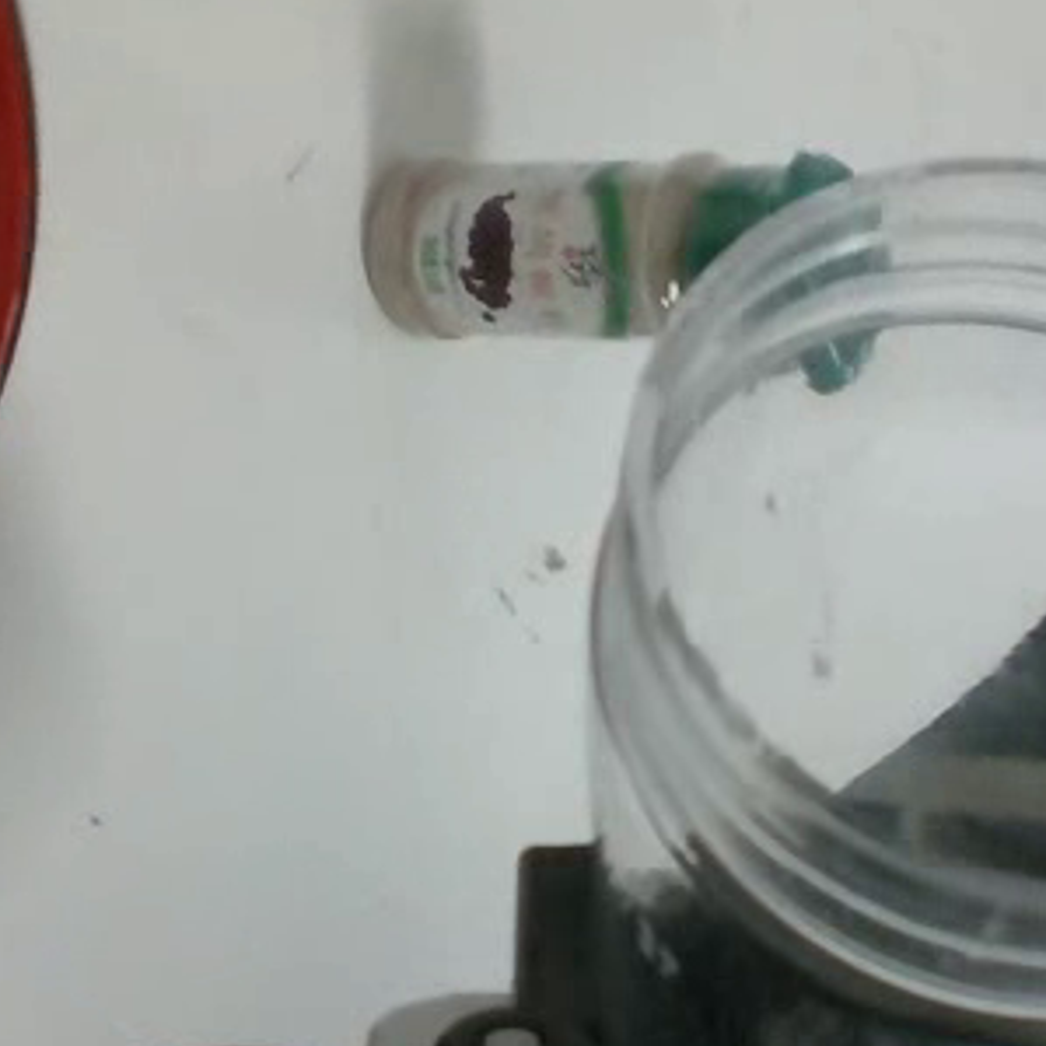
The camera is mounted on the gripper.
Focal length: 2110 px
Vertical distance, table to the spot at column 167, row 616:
0.0 inches
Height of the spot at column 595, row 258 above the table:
2.3 inches
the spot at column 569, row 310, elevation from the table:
1.9 inches
